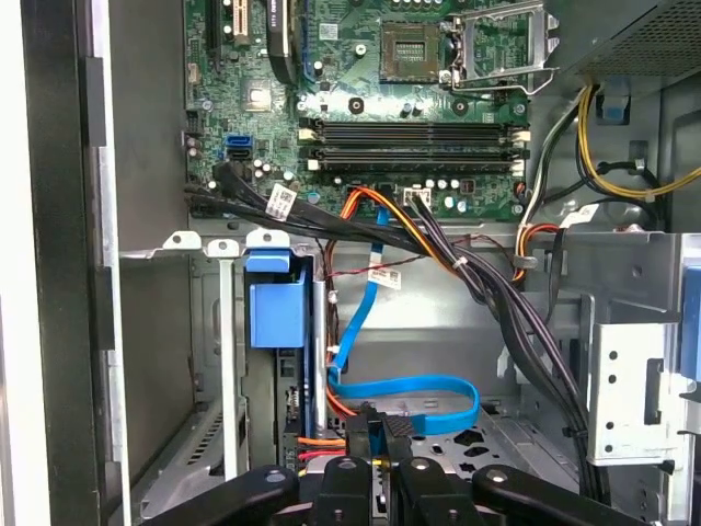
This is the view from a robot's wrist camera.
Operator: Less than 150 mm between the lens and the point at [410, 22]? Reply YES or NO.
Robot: NO.
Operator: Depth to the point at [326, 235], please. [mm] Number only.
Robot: 258
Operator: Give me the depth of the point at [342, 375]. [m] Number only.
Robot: 0.340
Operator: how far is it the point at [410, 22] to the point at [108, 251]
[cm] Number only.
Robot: 25.9
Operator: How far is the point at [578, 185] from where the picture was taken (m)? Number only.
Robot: 0.326
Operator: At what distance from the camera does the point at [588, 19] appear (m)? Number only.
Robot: 0.252
